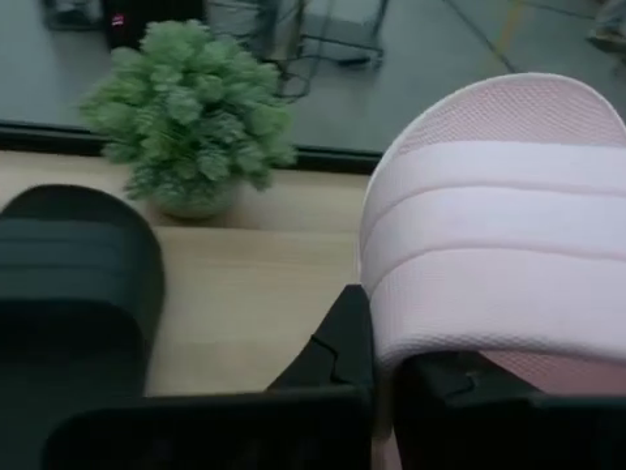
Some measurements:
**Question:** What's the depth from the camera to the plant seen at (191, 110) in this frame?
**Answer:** The depth is 10.8 inches.

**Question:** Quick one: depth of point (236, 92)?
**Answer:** 11.5 inches or so.

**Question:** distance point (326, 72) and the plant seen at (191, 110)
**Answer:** Close to 95.1 inches.

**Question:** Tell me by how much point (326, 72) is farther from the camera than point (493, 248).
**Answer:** Something like 95.6 inches.

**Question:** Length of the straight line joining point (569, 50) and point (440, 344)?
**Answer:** roughly 189.2 inches

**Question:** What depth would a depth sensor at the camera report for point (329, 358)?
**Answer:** Depth: 2.7 inches.

